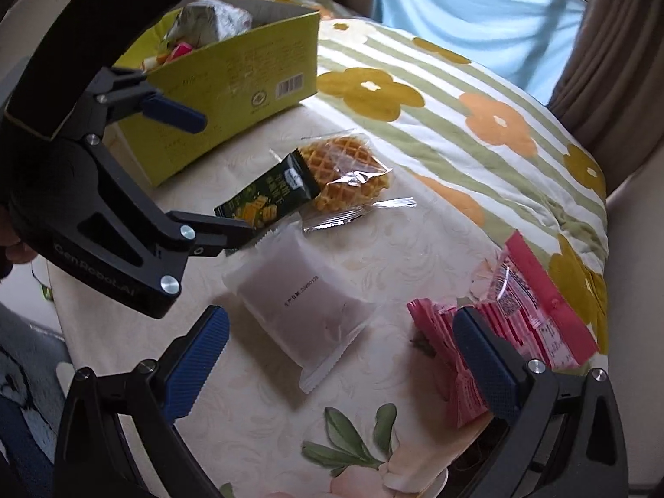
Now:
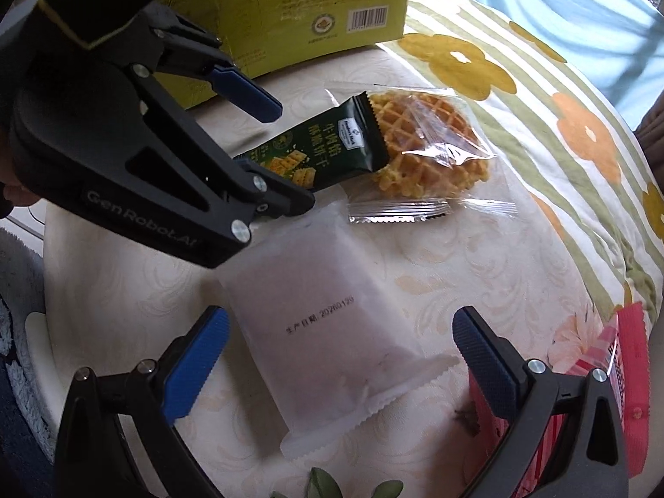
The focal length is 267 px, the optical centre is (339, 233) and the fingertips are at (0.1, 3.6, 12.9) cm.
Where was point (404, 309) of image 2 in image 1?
[352, 280]
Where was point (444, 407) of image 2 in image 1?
[400, 338]
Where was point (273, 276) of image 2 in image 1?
[267, 272]
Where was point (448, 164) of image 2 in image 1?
[357, 184]
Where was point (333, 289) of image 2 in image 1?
[305, 274]
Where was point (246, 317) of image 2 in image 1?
[255, 304]
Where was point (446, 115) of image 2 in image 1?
[353, 151]
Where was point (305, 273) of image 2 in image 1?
[286, 265]
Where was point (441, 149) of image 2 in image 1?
[351, 175]
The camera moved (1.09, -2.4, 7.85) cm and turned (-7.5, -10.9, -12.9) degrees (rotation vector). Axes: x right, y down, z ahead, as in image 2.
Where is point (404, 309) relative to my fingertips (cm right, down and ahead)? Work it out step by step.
Match in image 1: (352, 280)
Lens distortion: small
Corrected for the turn = (352, 280) rotated by (7.5, 10.9, 12.9) degrees = (396, 253)
Parallax in y = 253 - 309 = -56 px
Pixels from centre = 253 - 233 = 20 px
Depth = (focal length × move down - pixels from centre × move ahead) / parallax = (267 × (-2.4) - 20 × 7.85) / (-56) = (-640.8 - 157) / (-56) = -797.8 / (-56) = 14.2 cm
Right of the camera ≈ 3.7 cm
Down from the camera ≈ 4.3 cm
Offset = (right, down, depth) - fingertips = (3.7, 4.3, 14.2) - (0.1, 3.6, 12.9) = (3.6, 0.7, 1.3) cm
Between the fingers? maybe
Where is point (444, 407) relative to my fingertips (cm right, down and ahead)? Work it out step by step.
Match in image 1: (400, 338)
Lens distortion: too large to triangulate
Estimated depth ≈ 11.3 cm
Right of the camera ≈ 5.7 cm
Down from the camera ≈ 9.4 cm
Offset = (right, down, depth) - fingertips = (5.7, 9.4, 11.3) - (0.1, 3.6, 12.9) = (5.6, 5.8, -1.6) cm
Between the fingers? no
